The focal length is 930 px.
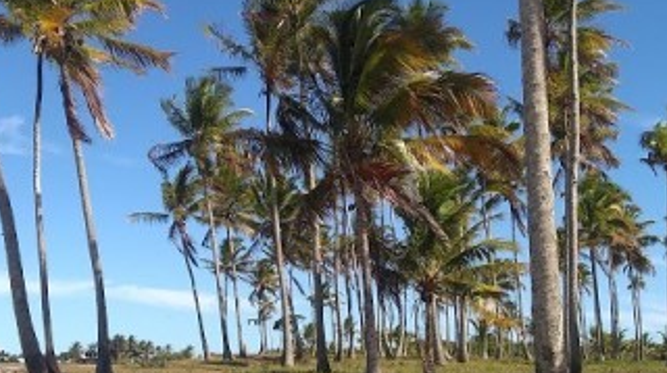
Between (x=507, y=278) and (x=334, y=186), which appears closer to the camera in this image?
(x=334, y=186)

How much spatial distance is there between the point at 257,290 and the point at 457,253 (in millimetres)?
41286

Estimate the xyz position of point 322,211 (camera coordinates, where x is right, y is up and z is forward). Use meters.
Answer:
(-0.28, -0.61, 22.73)

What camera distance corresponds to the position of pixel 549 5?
28.7 metres

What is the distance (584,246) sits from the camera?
54625 millimetres

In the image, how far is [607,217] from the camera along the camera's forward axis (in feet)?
170

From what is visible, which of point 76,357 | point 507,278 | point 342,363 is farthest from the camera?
point 76,357

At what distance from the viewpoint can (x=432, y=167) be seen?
23096mm

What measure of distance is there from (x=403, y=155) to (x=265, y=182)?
1625 cm

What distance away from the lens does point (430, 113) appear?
2111cm

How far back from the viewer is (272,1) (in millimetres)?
26412

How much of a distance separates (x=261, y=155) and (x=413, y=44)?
4476 mm

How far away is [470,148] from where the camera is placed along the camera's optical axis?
21.1 metres

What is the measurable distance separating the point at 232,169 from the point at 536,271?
31163 mm

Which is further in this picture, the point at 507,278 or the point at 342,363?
the point at 507,278

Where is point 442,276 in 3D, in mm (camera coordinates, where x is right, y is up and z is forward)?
(4125, -3381, 35036)

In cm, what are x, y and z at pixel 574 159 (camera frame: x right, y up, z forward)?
(652, 73, 2530)

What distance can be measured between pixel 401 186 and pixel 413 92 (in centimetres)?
229

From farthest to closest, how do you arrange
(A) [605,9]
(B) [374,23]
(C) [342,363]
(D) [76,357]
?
1. (D) [76,357]
2. (C) [342,363]
3. (A) [605,9]
4. (B) [374,23]

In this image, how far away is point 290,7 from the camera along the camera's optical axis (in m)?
25.8

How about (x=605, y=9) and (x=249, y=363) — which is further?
(x=249, y=363)

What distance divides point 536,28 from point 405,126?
9708mm

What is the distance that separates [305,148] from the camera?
22364mm
